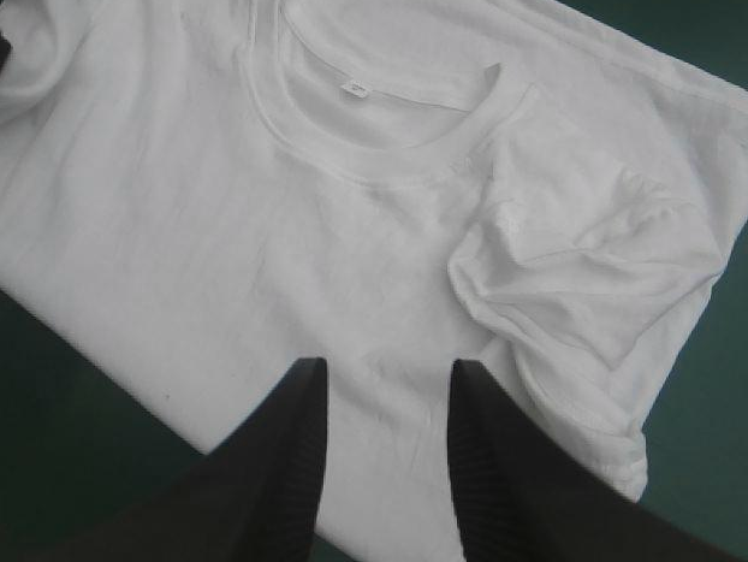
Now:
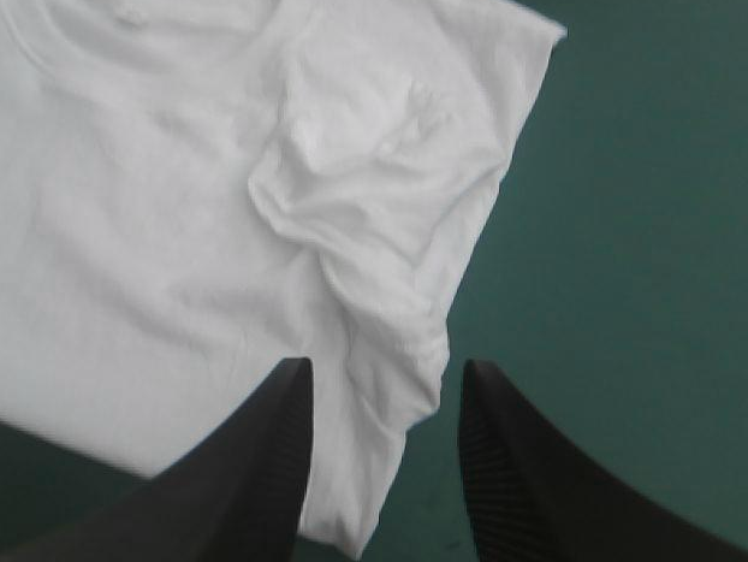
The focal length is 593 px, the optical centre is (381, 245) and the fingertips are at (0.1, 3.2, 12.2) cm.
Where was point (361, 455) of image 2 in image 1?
out of view
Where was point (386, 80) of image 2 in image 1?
[595, 165]
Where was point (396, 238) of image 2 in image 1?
[597, 342]
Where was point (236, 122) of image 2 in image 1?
[440, 199]
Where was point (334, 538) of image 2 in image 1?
out of view
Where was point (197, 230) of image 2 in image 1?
[396, 303]
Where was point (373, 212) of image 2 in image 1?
[576, 311]
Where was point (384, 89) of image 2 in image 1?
[592, 175]
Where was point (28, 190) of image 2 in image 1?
[255, 248]
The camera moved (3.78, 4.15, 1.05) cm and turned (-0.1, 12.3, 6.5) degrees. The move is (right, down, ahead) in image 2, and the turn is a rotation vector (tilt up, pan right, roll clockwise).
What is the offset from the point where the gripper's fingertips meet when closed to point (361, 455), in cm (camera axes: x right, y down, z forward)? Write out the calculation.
Same point in image 1: out of view, so can't triangulate
Estimated depth ≈ 27.6 cm
Right of the camera = (x - centre x) × depth / focal length = (361 - 381) × 27.6 / 593 = -0.9 cm
Down from the camera = (y - centre y) × depth / focal length = (455 - 245) × 27.6 / 593 = 9.8 cm
Offset = (right, down, depth) - fingertips = (-0.9, 9.8, 27.6) - (0.1, 3.2, 12.2) = (-1.0, 6.6, 15.4) cm
Would the fingertips close on that exact spot? no
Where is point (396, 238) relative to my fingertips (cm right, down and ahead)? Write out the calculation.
Same point in image 1: (597, 342)
Lens distortion: small
Corrected for the turn = (597, 342) rotated by (0.1, -12.3, -6.5) degrees = (470, 319)
Disparity in y = 319 - 238 = 81 px
Pixels from centre = 319 - 245 = 74 px
Depth = (focal length × move down - pixels from centre × move ahead) / disparity = (593 × 4.15 - 74 × 1.05) / 81 = (2460.95 - 77.7) / 81 = 2383.25 / 81 = 29.4 cm
Right of the camera = (x - centre x) × depth / focal length = (396 - 381) × 29.4 / 593 = 0.7 cm
Down from the camera = (y - centre y) × depth / focal length = (238 - 245) × 29.4 / 593 = -0.3 cm
Offset = (right, down, depth) - fingertips = (0.7, -0.3, 29.4) - (0.1, 3.2, 12.2) = (0.6, -3.5, 17.2) cm
Would the fingertips close on that exact spot? no
